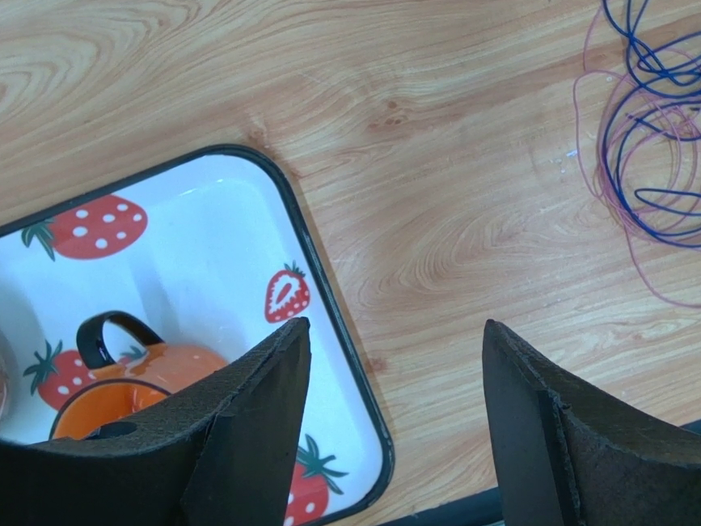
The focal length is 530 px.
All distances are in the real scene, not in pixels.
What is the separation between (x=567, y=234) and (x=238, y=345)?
9.46 inches

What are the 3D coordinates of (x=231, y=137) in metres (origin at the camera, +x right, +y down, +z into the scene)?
(-0.078, -0.084, 0.359)

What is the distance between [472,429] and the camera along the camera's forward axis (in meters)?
0.369

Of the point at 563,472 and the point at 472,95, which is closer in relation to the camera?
the point at 563,472

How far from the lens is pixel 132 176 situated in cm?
35.5

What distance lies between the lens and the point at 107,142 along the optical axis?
0.366 meters

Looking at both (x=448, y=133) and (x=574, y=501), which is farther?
(x=448, y=133)

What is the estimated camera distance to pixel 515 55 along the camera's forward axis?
1.112ft

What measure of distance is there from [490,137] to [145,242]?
9.57 inches

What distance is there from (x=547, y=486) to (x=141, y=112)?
355 mm

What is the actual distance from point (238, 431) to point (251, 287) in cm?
28.5

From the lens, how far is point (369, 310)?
36.5 cm

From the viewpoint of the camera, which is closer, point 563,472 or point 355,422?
point 563,472

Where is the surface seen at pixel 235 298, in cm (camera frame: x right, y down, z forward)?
(-7.7, 2.4, 36.7)

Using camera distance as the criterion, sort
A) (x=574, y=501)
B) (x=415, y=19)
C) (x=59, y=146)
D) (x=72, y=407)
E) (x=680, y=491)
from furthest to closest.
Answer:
(x=59, y=146), (x=415, y=19), (x=72, y=407), (x=574, y=501), (x=680, y=491)

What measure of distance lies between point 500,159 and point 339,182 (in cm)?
11.0

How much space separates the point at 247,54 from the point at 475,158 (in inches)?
6.53

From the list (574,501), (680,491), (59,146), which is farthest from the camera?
(59,146)

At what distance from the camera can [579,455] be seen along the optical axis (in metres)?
0.068

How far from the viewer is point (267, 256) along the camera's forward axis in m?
0.362

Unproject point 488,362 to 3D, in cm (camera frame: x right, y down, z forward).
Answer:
(3.7, 2.6, 13.6)

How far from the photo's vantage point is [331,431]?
372 mm

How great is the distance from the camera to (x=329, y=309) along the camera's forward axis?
359 millimetres
